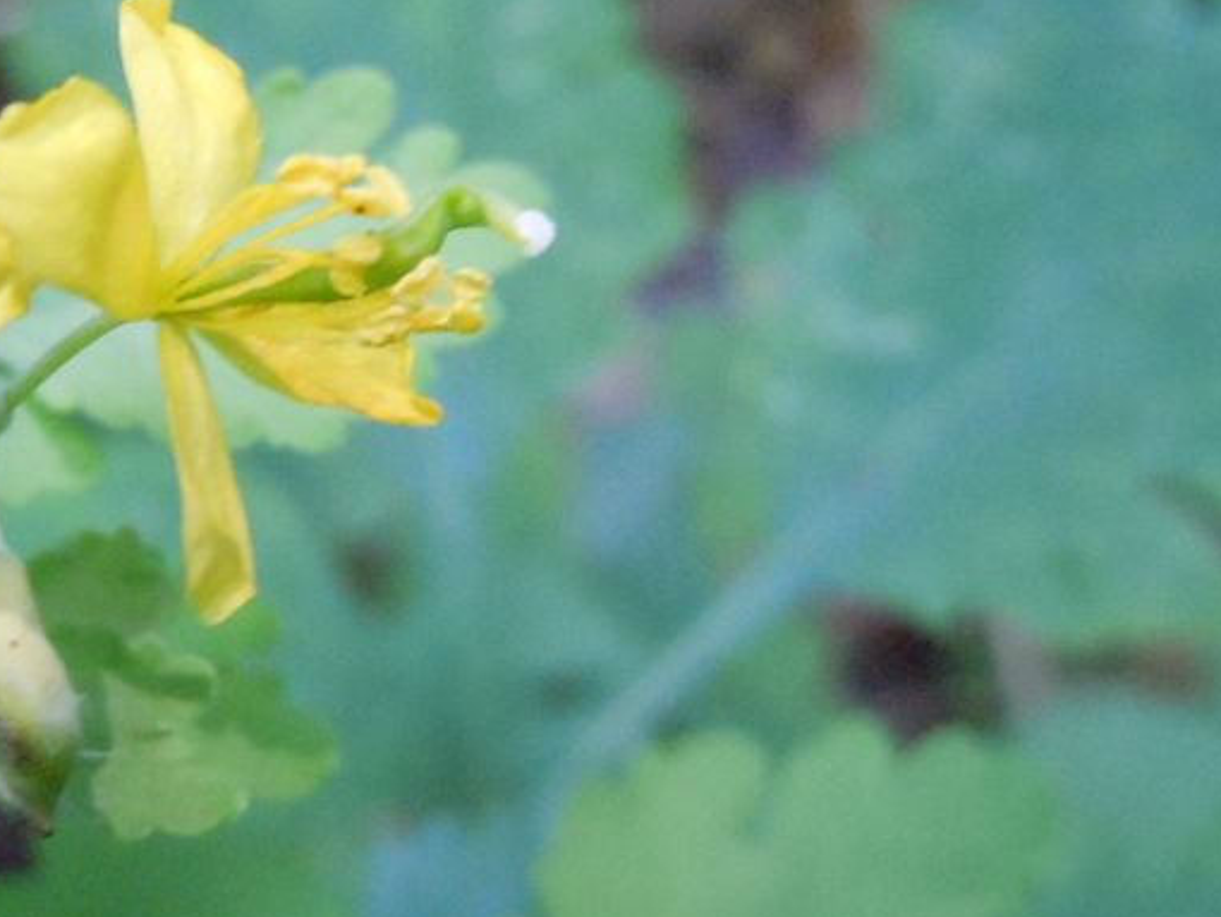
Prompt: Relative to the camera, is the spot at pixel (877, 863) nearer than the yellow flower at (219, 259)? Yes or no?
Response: no

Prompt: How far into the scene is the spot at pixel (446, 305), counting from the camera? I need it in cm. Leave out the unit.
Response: 10.3

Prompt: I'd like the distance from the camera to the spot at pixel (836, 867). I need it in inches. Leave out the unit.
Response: 5.4

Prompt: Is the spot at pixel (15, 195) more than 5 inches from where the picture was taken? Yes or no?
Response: no

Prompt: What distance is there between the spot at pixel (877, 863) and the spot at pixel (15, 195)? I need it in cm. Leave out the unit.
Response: 6.4

